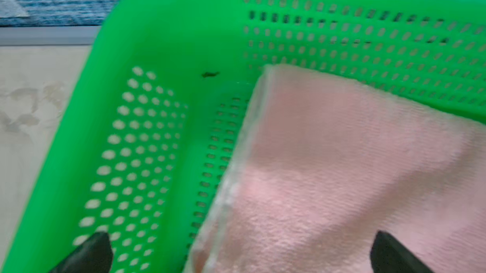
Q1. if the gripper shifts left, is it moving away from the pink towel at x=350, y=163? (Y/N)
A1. Y

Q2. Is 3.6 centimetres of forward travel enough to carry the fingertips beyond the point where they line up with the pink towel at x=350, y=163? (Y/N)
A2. N

